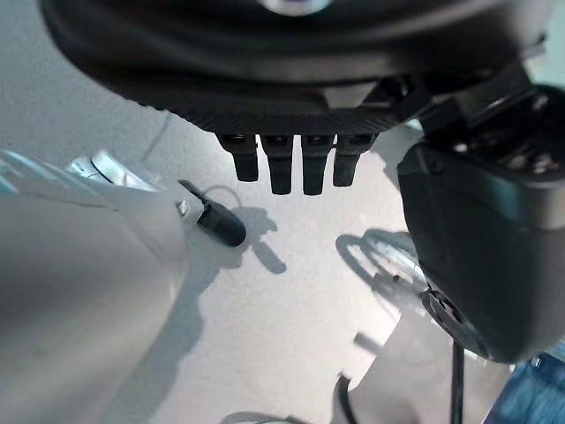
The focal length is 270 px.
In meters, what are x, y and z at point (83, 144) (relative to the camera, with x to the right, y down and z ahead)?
(-0.419, -0.152, 0.522)

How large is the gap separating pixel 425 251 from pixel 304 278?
0.546 meters

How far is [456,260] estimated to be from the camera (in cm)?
6.6

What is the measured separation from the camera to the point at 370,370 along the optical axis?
653 mm

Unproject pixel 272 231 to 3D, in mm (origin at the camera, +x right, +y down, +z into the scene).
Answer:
(-53, 22, 587)

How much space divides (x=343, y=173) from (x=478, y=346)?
0.124 metres

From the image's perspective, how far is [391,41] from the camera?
0.139 feet

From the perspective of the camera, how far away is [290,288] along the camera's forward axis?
0.603m

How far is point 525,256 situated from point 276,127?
0.226 feet

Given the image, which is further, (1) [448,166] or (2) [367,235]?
(2) [367,235]

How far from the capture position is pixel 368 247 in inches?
24.71

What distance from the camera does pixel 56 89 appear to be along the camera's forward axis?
0.509m

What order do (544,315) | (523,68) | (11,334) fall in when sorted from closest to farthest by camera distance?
(523,68)
(544,315)
(11,334)

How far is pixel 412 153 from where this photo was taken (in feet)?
0.232

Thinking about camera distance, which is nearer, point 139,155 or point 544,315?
point 544,315

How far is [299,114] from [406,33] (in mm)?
26

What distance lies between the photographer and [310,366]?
0.624 metres

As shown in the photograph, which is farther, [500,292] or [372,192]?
[372,192]

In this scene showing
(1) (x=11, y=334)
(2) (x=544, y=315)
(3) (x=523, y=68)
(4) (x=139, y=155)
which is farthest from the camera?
(4) (x=139, y=155)

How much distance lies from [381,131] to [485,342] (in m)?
0.063

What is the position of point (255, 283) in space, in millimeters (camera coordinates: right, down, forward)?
(-91, 135, 589)

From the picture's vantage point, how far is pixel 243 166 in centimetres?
15.5
